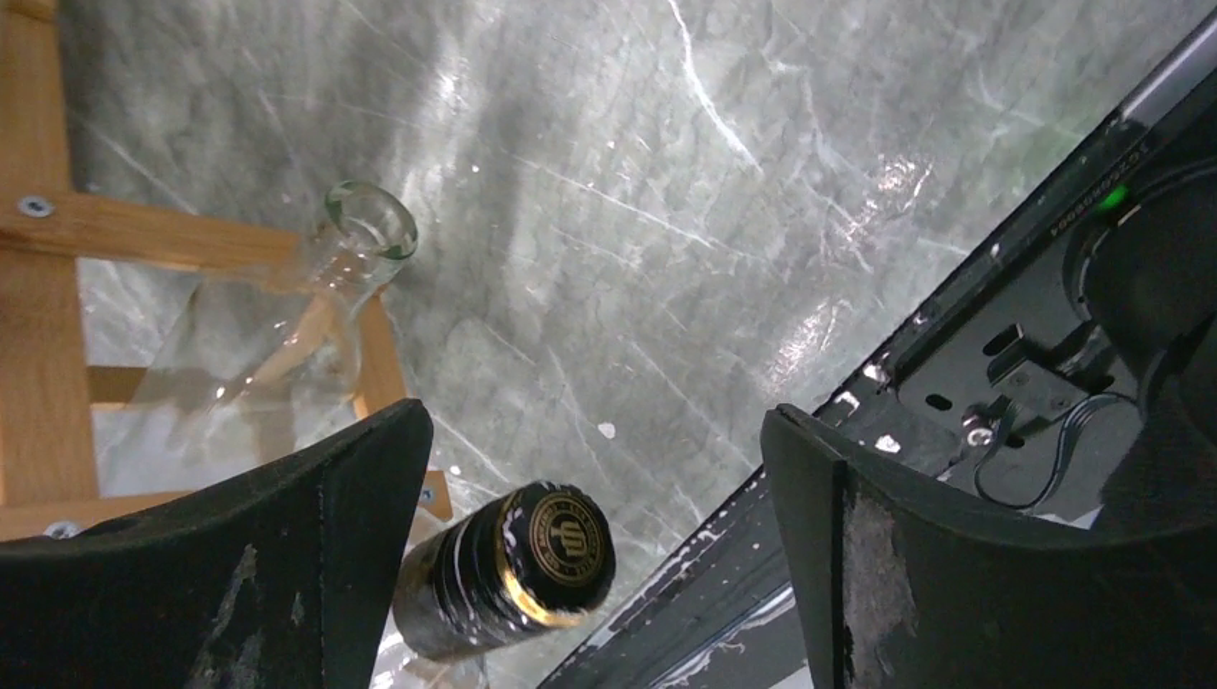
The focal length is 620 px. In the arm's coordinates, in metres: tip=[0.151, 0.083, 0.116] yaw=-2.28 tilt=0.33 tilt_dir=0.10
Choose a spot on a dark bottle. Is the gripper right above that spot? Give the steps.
Dark bottle: at (504, 580)
Where the gripper would land: (595, 419)
Error right in the image ≈ -0.004 m
Error up in the image ≈ 0.000 m
Image right, in the arm's axes = (cos(yaw), sin(yaw)) = (cos(-2.28), sin(-2.28)) = (-0.651, -0.759)
Image up, in the arm's axes = (-sin(yaw), cos(yaw)) = (0.759, -0.651)
Move = error right × image right + error up × image up = -0.004 × (-0.651, -0.759) + 0.000 × (0.759, -0.651) = (0.003, 0.003) m
New position = tip + move = (0.151, 0.083) + (0.003, 0.003) = (0.154, 0.086) m
Distance to move = √(0.003² + 0.003²) = 0.004 m
Lined up (within 0.02 m)? 0.004 < 0.02, so yes
